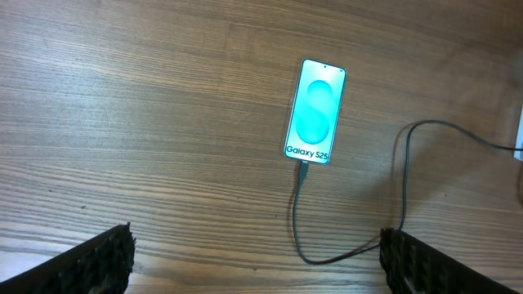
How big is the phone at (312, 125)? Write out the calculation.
Real size ≈ 14.5 cm
Edge pixels: (305, 160), (325, 64)
Size in pixels = √((325 − 305)² + (160 − 64)²) = 98 px
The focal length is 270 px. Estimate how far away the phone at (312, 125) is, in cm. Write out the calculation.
Depth = focal length × real size ÷ size in pixels = 270 × 14.5 ÷ 98 = 39.9 cm
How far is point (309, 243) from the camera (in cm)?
40.4
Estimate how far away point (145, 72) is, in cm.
34.9
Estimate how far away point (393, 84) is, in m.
0.42
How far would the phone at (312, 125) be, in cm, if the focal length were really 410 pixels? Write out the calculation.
Depth = focal length × real size ÷ size in pixels = 410 × 14.5 ÷ 98 = 60.7 cm
